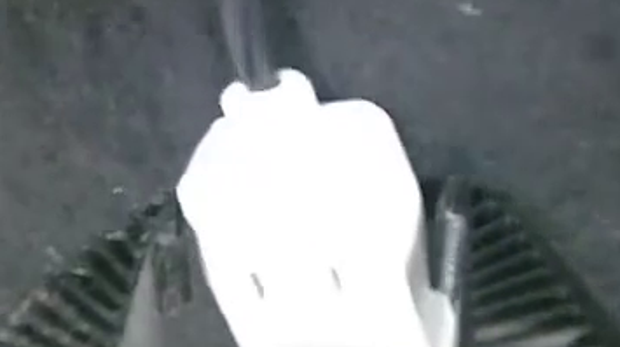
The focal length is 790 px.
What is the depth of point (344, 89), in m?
0.11
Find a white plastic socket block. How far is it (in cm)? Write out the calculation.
Position in the image: (301, 197)
Opposite edges: (218, 301), (423, 230)
Size in the image = √((423 − 218)² + (301 − 230)²) = 217 px
Actual size ≈ 3.2 cm
Depth = focal length × actual size / size in the image = 790 × 3.2 / 217 = 11.6 cm
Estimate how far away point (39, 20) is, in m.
0.12
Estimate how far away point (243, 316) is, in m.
0.12
